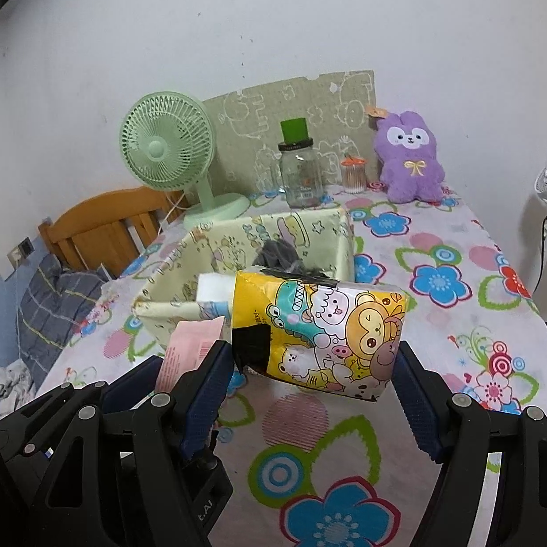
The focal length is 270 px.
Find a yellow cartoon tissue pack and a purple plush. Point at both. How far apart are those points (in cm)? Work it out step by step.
Yellow cartoon tissue pack: at (324, 334), depth ≈ 10.6 cm
Purple plush: at (412, 172), depth ≈ 48.9 cm
Difference in the image plane ≈ 30.1 cm
Depth difference = 48.9 - 10.6 = 38.3 cm
Straight-line distance = √(difference in the image plane² + depth difference²) = √(30.1² + 38.3²) = 48.7 cm
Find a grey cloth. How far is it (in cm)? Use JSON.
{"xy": [277, 254], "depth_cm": 29.6}
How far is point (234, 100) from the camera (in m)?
0.56
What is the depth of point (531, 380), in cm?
18.7
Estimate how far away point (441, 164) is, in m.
0.59
